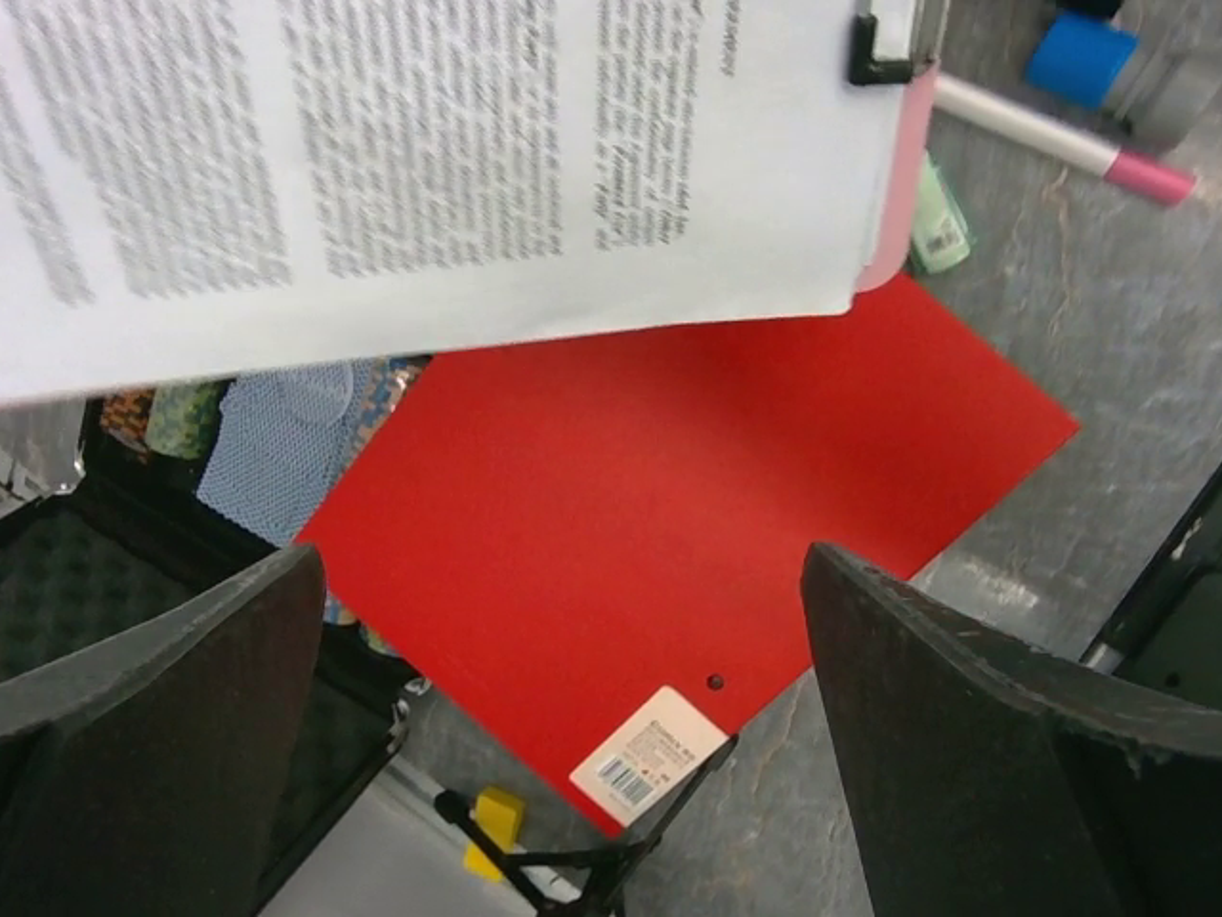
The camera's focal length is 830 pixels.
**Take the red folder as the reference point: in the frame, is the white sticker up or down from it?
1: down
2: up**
1

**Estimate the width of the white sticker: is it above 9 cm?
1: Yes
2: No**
2

